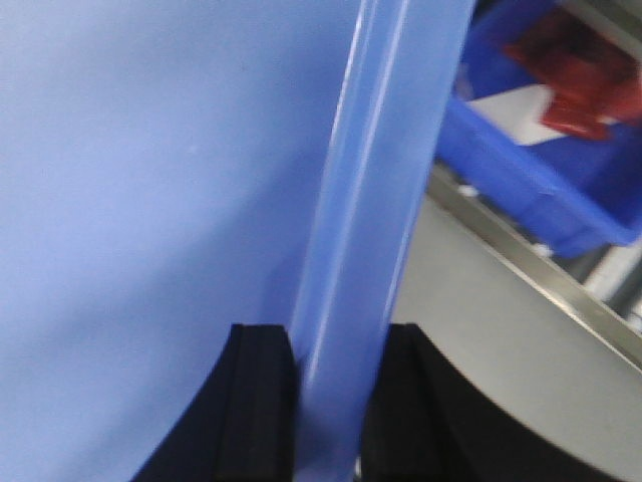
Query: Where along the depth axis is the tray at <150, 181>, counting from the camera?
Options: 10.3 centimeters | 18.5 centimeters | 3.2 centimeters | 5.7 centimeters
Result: 18.5 centimeters
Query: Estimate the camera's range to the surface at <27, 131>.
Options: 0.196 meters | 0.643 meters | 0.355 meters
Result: 0.196 meters
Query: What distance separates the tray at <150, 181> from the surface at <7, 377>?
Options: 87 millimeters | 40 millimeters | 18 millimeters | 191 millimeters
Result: 87 millimeters
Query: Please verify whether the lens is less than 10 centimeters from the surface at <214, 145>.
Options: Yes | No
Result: No
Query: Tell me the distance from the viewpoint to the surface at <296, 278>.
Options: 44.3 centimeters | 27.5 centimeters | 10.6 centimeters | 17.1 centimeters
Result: 17.1 centimeters
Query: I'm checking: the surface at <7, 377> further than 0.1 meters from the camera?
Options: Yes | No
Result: Yes
